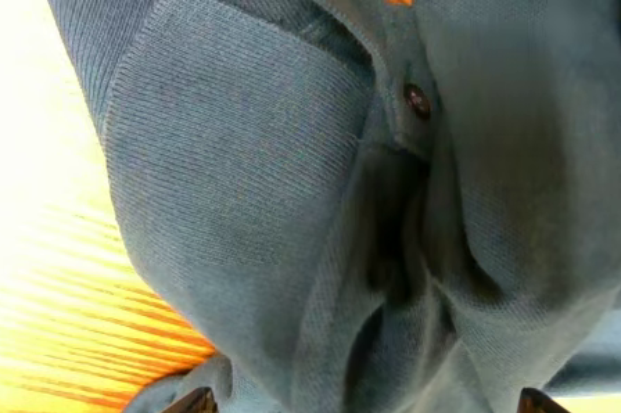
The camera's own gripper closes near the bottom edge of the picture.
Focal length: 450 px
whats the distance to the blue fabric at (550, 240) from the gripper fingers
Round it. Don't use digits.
Six centimetres.
